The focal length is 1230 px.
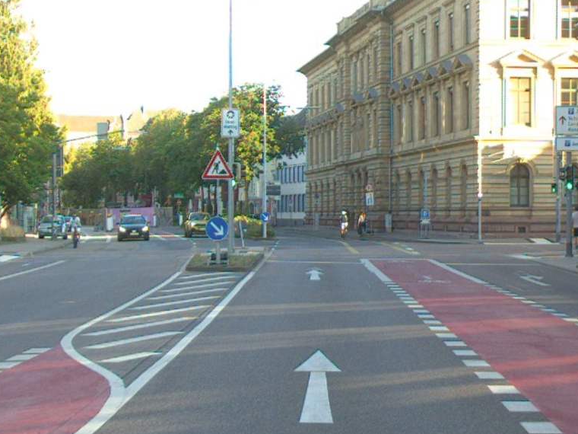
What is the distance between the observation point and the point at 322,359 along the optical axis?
12598 mm

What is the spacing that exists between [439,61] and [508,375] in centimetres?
6841

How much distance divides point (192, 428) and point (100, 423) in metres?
0.69

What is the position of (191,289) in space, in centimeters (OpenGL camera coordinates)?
(-183, -131, -2344)

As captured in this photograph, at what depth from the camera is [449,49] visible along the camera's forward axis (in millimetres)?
78248

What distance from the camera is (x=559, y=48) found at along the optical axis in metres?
72.3

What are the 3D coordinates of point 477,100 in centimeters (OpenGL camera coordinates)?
(1117, 656, -7236)

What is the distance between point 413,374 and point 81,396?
125 inches

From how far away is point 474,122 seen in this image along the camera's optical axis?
73.4 metres

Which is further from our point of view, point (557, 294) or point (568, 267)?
point (568, 267)

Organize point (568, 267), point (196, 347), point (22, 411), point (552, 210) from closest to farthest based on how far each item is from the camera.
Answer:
point (22, 411) < point (196, 347) < point (568, 267) < point (552, 210)

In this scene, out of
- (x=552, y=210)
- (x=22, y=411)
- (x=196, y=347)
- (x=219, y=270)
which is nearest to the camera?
(x=22, y=411)

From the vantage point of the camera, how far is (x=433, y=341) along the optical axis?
47.1ft

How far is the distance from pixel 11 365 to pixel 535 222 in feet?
204

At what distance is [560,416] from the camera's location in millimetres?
9094

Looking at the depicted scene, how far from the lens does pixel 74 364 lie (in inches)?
481

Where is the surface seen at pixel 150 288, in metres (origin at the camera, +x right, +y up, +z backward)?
(-2.63, -1.31, -23.68)

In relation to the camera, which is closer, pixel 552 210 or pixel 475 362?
pixel 475 362

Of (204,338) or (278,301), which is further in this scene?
(278,301)

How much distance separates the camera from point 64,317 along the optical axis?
1803 centimetres

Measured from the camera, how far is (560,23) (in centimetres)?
7219

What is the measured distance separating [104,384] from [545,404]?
373cm

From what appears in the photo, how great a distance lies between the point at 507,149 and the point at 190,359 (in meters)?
61.4
